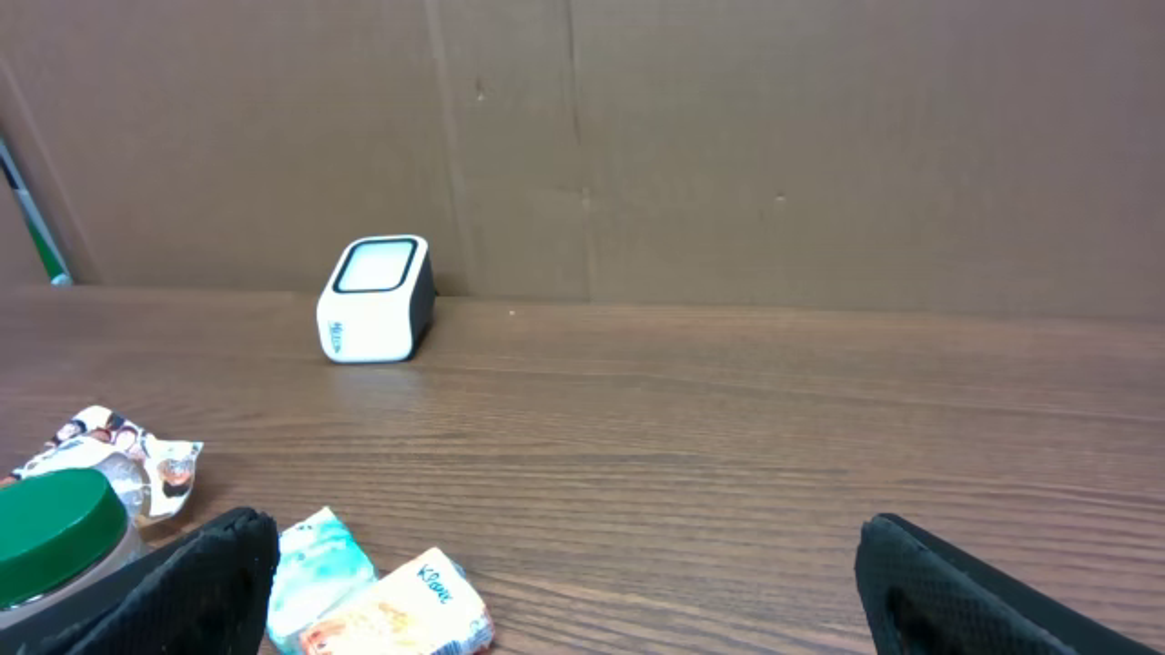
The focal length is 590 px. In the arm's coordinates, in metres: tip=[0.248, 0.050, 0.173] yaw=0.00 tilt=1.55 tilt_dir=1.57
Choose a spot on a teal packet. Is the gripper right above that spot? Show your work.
Teal packet: at (324, 572)
Spot straight below the gripper: below the picture
Gap right in the picture ≈ -0.137 m
Gap up in the picture ≈ 0.137 m
Picture right, in the arm's axes = (cos(yaw), sin(yaw)) = (cos(0.00), sin(0.00)) = (1.000, 0.000)
Picture up, in the arm's axes = (-sin(yaw), cos(yaw)) = (0.000, 1.000)
Move = gap right × picture right + gap up × picture up = -0.137 × (1.000, 0.000) + 0.137 × (0.000, 1.000) = (-0.137, 0.137) m
Goal = tip + move = (0.248, 0.050) + (-0.137, 0.137) = (0.111, 0.187) m
Distance to move = √((-0.137)² + 0.137²) = 0.194 m
Lined up (within 0.02 m)? 0.194 ≥ 0.02, so no
